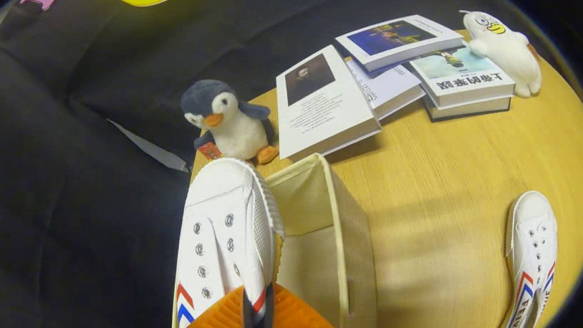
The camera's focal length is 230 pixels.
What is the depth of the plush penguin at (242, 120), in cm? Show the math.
Real size ≈ 13.2 cm
Edge pixels: (201, 130), (269, 114)
Apparent size = √((269 − 201)² + (130 − 114)²) = 70 px
Distance = focal length × real size ÷ apparent size = 230 × 13.2 ÷ 70 = 43.4 cm
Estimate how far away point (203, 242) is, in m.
0.15
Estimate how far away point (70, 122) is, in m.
0.65
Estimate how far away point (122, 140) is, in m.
0.84
